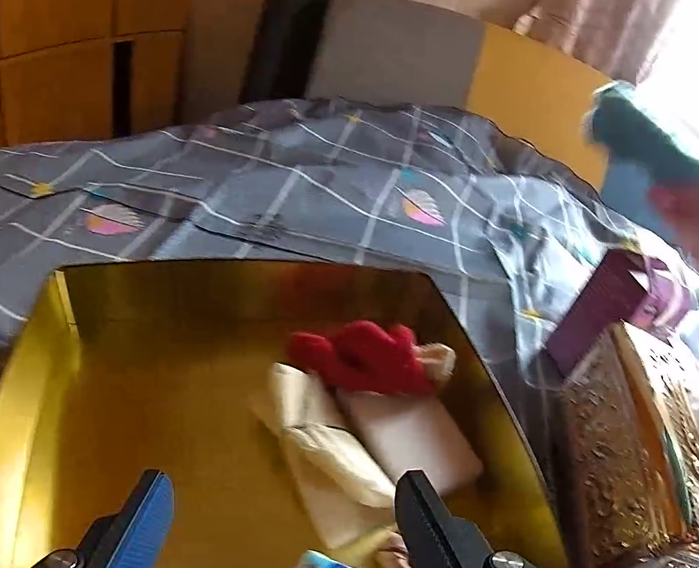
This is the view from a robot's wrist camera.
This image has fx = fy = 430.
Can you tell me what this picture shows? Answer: An open container with a few soft items in it sits by a bed with a patterned cover, with gripper fingers at the bottom edge and other boxes to the right.
Estimate depth: the shiny square gold tray seen at x=154, y=432. Answer in centimeters. Leave out the unit. Answer: 21.8
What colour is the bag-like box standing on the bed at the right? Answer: It is purple.
How far away from the viewer does the spot seen at x=393, y=560 sit? Answer in centimeters. Leave out the unit. Answer: 17.5
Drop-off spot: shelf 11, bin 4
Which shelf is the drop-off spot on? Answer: Shelf 11
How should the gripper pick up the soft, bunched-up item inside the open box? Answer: Pinch a fold gently and lift.
